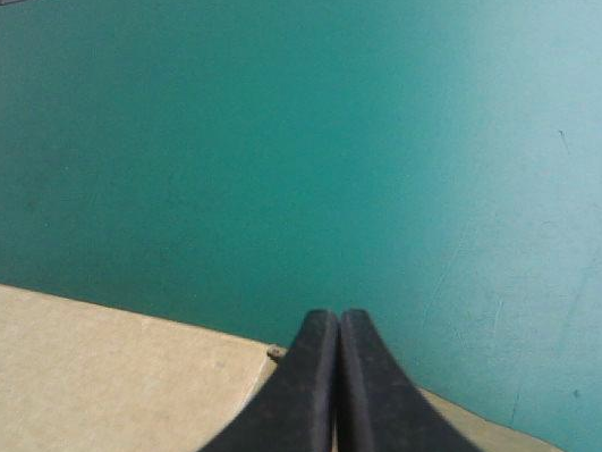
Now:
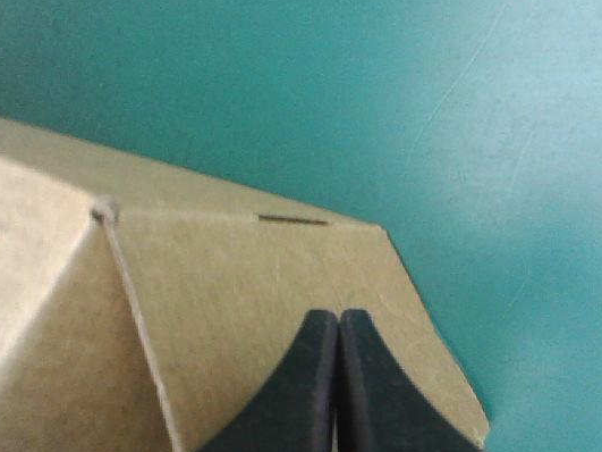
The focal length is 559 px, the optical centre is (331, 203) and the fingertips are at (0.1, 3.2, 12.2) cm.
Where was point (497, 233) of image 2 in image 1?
[490, 376]
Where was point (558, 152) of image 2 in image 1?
[519, 314]
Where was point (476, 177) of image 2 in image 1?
[469, 336]
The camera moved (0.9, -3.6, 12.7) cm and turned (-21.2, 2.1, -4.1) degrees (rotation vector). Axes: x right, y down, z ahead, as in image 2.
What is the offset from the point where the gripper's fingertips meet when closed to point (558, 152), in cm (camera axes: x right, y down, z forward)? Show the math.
In image 1: (519, 314)
Lens distortion: small
With the camera's turn undone = (519, 314) rotated by (21.2, -2.1, 4.1) degrees = (494, 117)
Parallax in x = 494 - 558 = -64 px
Pixels from centre = 494 - 331 = 163 px
Depth = (focal length * move right - pixels from centre * move ahead) / parallax = (559 * 0.9 - 163 * 12.7) / (-64) = (503.1 - 2070.1) / (-64) = -1567 / (-64) = 24.5 cm
Right of the camera = (x - centre x) * depth / focal length = (558 - 331) * 24.5 / 559 = 9.9 cm
Down from the camera = (y - centre y) * depth / focal length = (152 - 203) * 24.5 / 559 = -2.2 cm
From the fingertips = (right, down, depth) - fingertips = (9.9, -2.2, 24.5) - (0.1, 3.2, 12.2) = (9.8, -5.4, 12.3) cm
Between the fingers? no
